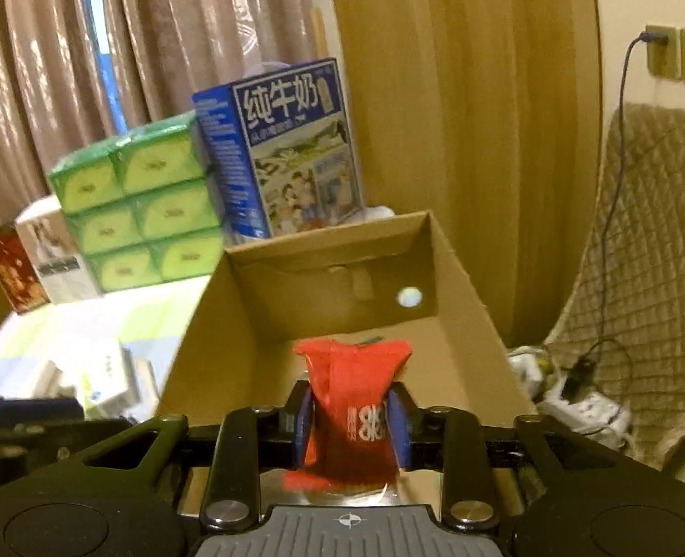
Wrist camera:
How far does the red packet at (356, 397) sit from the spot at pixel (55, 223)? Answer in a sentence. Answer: The distance is about 67.2 centimeters.
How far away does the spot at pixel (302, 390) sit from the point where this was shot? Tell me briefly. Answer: Depth: 12.2 centimeters.
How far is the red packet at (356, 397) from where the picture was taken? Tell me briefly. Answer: Around 12.7 centimeters.
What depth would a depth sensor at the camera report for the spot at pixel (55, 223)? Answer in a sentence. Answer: I'd estimate 57.5 centimeters.
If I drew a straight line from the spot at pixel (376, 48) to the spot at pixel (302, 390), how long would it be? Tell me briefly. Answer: roughly 63.4 centimeters
